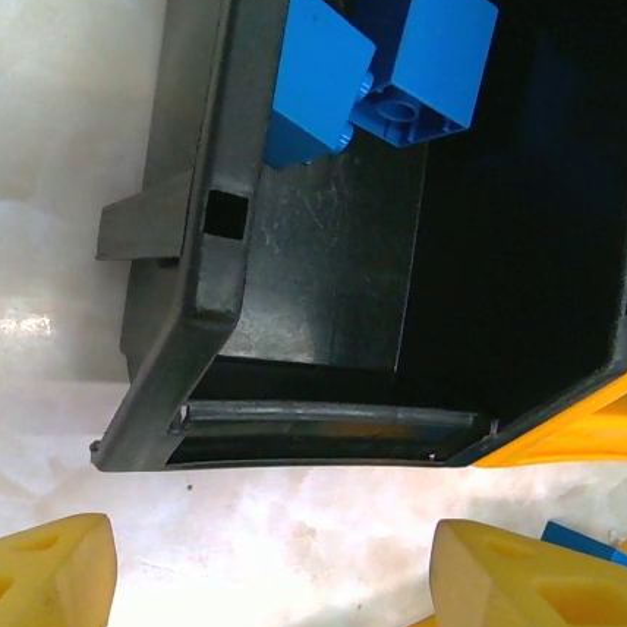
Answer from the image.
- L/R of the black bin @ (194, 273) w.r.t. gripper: left
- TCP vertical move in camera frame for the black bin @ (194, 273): up
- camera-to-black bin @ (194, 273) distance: 9 centimetres
